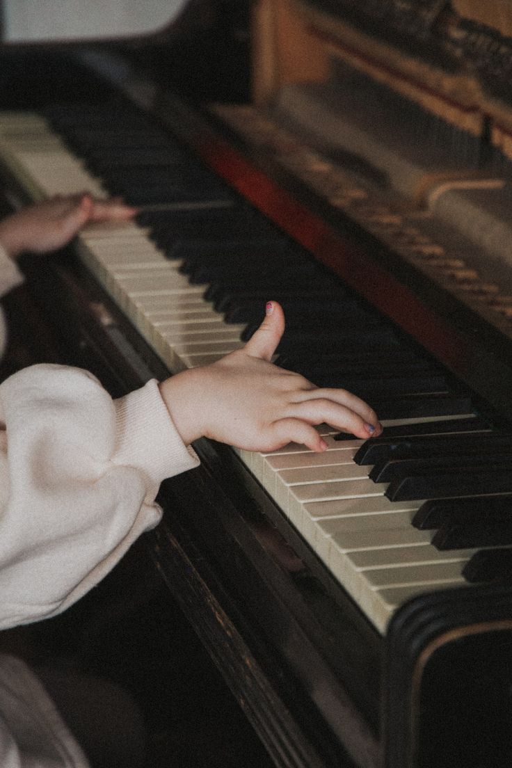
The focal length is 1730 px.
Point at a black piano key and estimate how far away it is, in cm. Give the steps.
Position in the image: (380, 384)
Endpoints: (306, 376), (446, 387)
Size in the image = √((446 - 306)² + (387 - 376)²) = 140 px
True size ≈ 8.5 cm
Depth = focal length · true size / size in the image = 1730 · 8.5 / 140 = 105.0 cm
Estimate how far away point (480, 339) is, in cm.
103.5
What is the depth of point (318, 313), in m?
1.16
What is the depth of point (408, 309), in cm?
111.3
